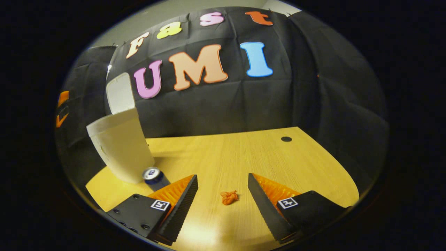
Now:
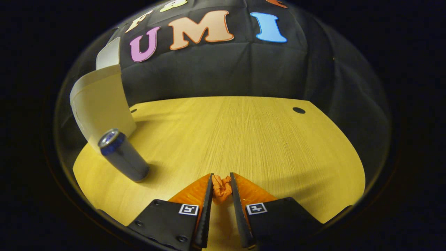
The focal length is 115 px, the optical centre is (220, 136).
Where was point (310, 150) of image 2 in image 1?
[292, 171]
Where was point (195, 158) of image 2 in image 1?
[209, 185]
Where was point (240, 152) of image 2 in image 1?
[239, 179]
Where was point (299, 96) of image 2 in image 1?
[287, 125]
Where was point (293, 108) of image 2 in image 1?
[281, 138]
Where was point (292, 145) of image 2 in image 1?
[277, 170]
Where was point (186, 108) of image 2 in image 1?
[195, 147]
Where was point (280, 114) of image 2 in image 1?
[270, 145]
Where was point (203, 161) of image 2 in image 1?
[215, 187]
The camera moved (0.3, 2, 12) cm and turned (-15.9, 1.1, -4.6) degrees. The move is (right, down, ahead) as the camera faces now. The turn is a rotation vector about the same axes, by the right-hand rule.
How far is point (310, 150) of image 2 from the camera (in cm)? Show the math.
Match in image 1: (292, 171)
Lens distortion: too large to triangulate
Depth by eye ≈ 20.8 cm
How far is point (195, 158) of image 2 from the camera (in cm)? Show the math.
Match in image 1: (209, 185)
Lens distortion: too large to triangulate
Depth by eye ≈ 22.7 cm
